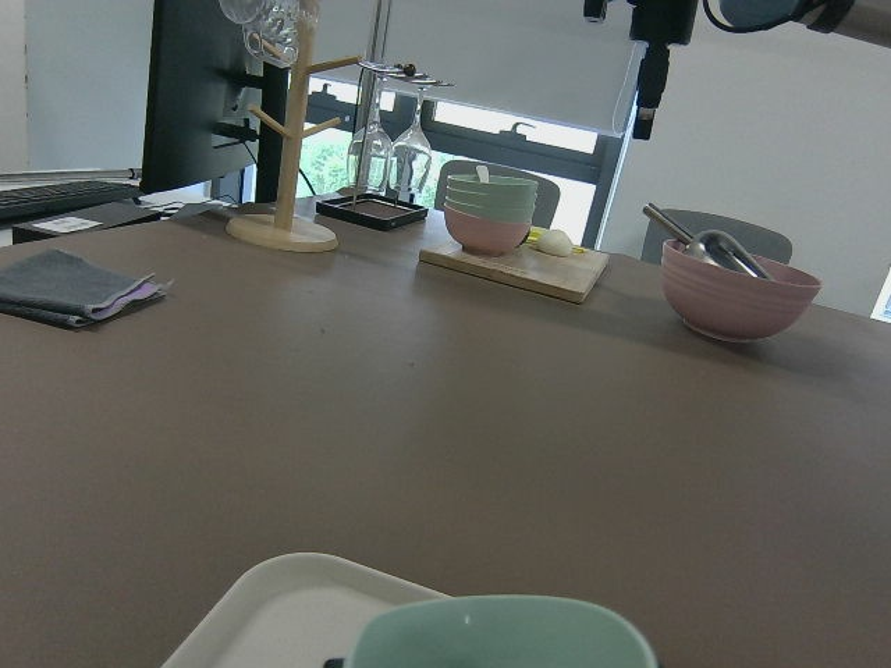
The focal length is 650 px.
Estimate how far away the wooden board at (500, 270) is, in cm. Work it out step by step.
Actual size ≈ 23.6 cm
Opposite edges: (442, 266), (598, 277)
Apparent size = √((598 - 442)² + (277 - 266)²) = 156 px
Depth = focal length × actual size / apparent size = 650 × 23.6 / 156 = 98.3 cm
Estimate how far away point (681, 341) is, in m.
0.78
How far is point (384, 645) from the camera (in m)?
0.19
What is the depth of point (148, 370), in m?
0.46
